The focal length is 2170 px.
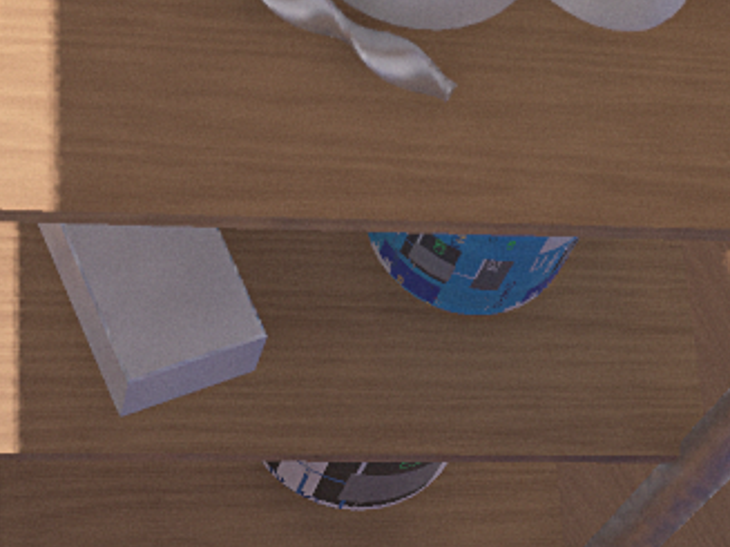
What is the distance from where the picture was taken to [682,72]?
543mm

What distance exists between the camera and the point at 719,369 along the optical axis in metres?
0.89

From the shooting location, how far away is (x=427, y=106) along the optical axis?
20.66 inches

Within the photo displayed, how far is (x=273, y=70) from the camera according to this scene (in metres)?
0.52

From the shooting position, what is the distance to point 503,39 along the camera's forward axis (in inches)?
21.13

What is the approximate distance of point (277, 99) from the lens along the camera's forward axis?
0.52 meters

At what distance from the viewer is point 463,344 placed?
680 millimetres

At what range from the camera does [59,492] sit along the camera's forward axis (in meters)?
0.81

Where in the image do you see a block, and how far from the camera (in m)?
(157, 306), 0.635 m

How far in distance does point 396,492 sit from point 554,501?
0.07 m

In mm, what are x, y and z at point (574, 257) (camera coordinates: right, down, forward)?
(68, -5, 701)

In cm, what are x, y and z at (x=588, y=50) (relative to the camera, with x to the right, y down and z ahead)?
(5.5, -5.5, 54.0)
